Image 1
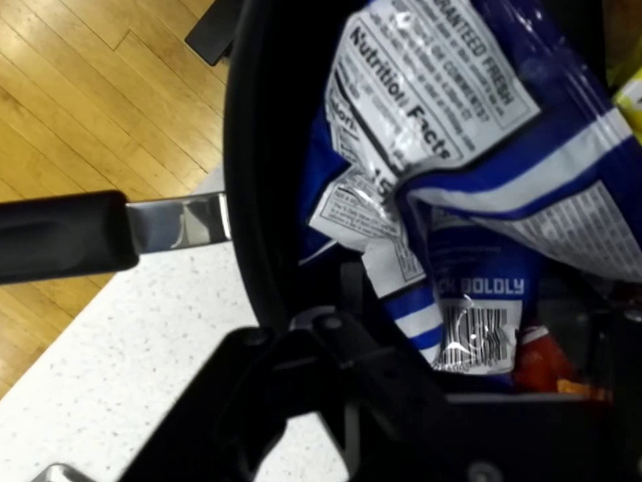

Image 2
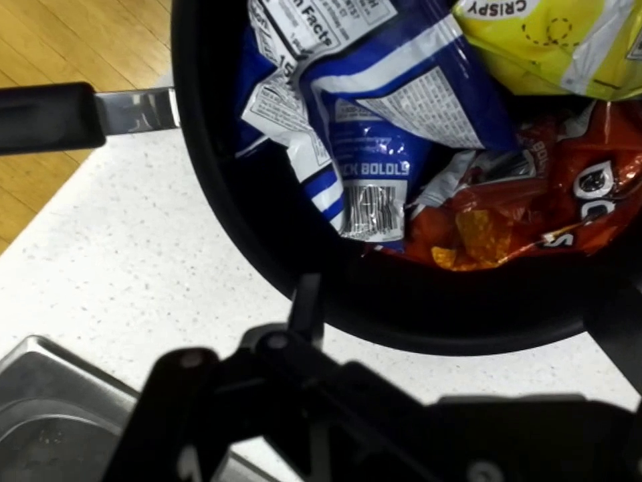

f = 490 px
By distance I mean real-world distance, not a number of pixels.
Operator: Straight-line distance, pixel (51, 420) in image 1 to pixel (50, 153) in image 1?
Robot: Estimated: 1037 mm.
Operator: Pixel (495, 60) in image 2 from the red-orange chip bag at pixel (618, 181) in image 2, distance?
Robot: roughly 92 mm
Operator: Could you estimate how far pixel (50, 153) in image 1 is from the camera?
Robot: Looks like 1158 mm.
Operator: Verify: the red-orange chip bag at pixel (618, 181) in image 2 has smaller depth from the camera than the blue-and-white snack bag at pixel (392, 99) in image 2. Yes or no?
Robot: no
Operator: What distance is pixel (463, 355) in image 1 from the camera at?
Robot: I'd say 178 mm.
